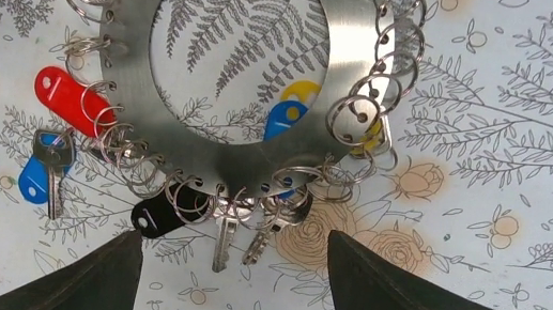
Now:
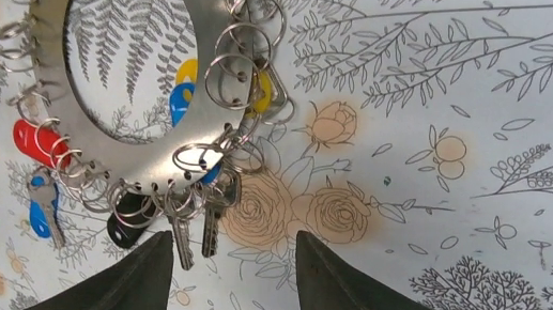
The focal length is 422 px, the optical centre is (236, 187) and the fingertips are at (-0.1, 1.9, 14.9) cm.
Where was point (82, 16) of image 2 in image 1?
out of view
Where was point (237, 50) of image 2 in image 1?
[367, 94]
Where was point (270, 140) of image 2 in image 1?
[356, 176]
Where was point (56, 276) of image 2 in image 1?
[31, 247]
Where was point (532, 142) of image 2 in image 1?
out of view
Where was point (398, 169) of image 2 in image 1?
[459, 230]
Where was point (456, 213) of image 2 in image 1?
[490, 274]
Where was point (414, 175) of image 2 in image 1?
[470, 238]
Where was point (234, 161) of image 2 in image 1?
[312, 186]
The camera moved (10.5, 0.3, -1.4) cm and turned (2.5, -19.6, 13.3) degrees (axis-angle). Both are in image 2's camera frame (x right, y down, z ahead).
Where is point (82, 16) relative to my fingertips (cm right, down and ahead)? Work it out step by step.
In image 1: out of view, so can't triangulate
Estimated depth ≈ 21.3 cm
Right of the camera = (x - centre x) * depth / focal length = (82 - 236) * 21.3 / 422 = -7.8 cm
Down from the camera = (y - centre y) * depth / focal length = (16 - 187) * 21.3 / 422 = -8.6 cm
From the fingertips = (right, down, depth) - fingertips = (-7.8, -8.6, 21.3) - (-0.1, 1.9, 14.9) = (-7.7, -10.5, 6.4) cm
Between the fingers? no
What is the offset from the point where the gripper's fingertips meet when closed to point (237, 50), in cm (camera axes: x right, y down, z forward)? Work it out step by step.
In image 1: (367, 94)
Lens distortion: small
With the camera's turn undone = (367, 94) rotated by (-2.5, 19.6, -13.3) degrees = (518, 48)
Disparity in x = 518 - 237 = 281 px
Pixels from centre = 518 - 236 = 282 px
Depth = (focal length * move right - pixels from centre * move ahead) / disparity = (422 * 10.5 - 282 * (-1.4)) / 281 = (4431 - (-394.8)) / 281 = 4825.8 / 281 = 17.2 cm
Right of the camera = (x - centre x) * depth / focal length = (237 - 236) * 17.2 / 422 = 0.0 cm
Down from the camera = (y - centre y) * depth / focal length = (50 - 187) * 17.2 / 422 = -5.6 cm
From the fingertips = (right, down, depth) - fingertips = (0.0, -5.6, 17.2) - (-0.1, 1.9, 14.9) = (0.1, -7.5, 2.3) cm
Between the fingers? no
